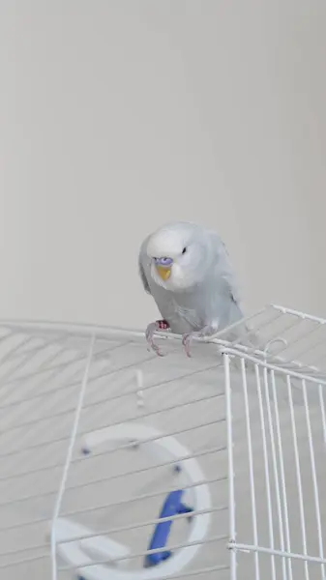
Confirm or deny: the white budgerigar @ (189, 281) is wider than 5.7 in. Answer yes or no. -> No
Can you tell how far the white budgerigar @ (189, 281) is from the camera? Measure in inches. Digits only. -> 30.6
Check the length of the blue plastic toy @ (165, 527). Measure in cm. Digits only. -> 6.0
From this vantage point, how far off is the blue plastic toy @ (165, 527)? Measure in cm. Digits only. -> 81.1
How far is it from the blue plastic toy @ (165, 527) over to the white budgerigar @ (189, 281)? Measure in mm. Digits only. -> 180
